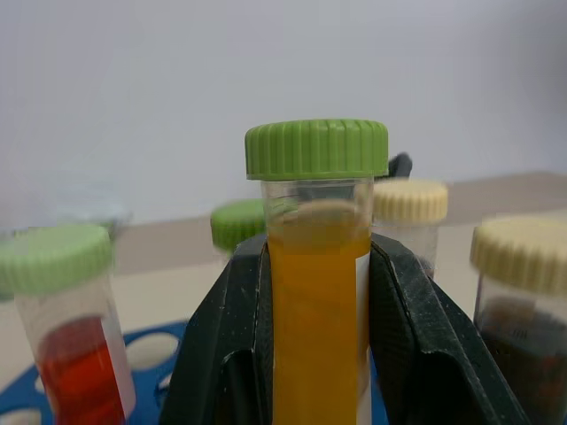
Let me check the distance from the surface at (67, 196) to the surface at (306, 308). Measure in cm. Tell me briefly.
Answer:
roughly 51.9 centimeters
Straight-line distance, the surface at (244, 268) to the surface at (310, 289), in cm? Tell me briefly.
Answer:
Roughly 1.5 centimeters.
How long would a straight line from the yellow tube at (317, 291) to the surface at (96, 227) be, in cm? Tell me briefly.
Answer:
Best guess: 9.2 centimeters.
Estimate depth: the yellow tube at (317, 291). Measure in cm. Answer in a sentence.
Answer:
The yellow tube at (317, 291) sits about 7.7 centimeters away.
